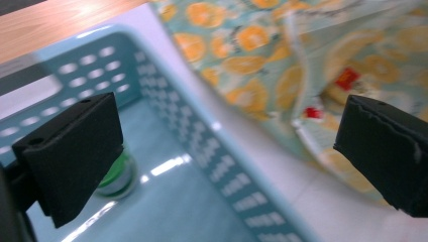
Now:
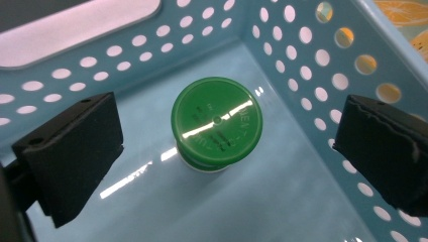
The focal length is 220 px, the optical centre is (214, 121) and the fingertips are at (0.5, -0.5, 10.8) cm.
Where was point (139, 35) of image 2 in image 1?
[49, 108]
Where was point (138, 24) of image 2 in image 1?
[46, 101]
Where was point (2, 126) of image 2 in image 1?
out of view
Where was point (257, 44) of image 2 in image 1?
[151, 99]
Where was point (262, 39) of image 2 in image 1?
[151, 96]
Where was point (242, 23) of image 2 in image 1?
[138, 86]
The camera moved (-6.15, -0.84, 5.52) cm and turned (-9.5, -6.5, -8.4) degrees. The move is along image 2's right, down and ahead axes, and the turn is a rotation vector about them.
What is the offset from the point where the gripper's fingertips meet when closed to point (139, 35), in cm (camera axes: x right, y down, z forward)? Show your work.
Same point in image 1: (49, 108)
Lens distortion: small
With the camera's turn undone = (49, 108) rotated by (9.5, 6.5, 8.4) degrees = (87, 52)
Shift in x = 87 - 139 = -52 px
Pixels from centre = 87 - 214 = -127 px
Depth = (focal length * move right - pixels from centre * move ahead) / shift = (220 * (-6.15) - (-127) * 5.52) / (-52) = (-1353 - (-701.04)) / (-52) = -651.96 / (-52) = 12.5 cm
Right of the camera = (x - centre x) * depth / focal length = (139 - 214) * 12.5 / 220 = -4.3 cm
Down from the camera = (y - centre y) * depth / focal length = (35 - 121) * 12.5 / 220 = -4.9 cm
From the fingertips = (right, down, depth) - fingertips = (-4.3, -4.9, 12.5) - (0.5, -0.5, 10.8) = (-4.8, -4.4, 1.7) cm
Would the fingertips close on that exact spot? no
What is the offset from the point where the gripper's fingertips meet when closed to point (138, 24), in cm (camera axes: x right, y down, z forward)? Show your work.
Same point in image 1: (46, 101)
Lens distortion: small
With the camera's turn undone = (46, 101) rotated by (9.5, 6.5, 8.4) degrees = (84, 44)
Shift in x = 84 - 138 = -54 px
Pixels from centre = 84 - 214 = -130 px
Depth = (focal length * move right - pixels from centre * move ahead) / shift = (220 * (-6.15) - (-130) * 5.52) / (-54) = (-1353 - (-717.6)) / (-54) = -635.4 / (-54) = 11.8 cm
Right of the camera = (x - centre x) * depth / focal length = (138 - 214) * 11.8 / 220 = -4.1 cm
Down from the camera = (y - centre y) * depth / focal length = (24 - 121) * 11.8 / 220 = -5.2 cm
From the fingertips = (right, down, depth) - fingertips = (-4.1, -5.2, 11.8) - (0.5, -0.5, 10.8) = (-4.6, -4.7, 1.0) cm
Would the fingertips close on that exact spot? no
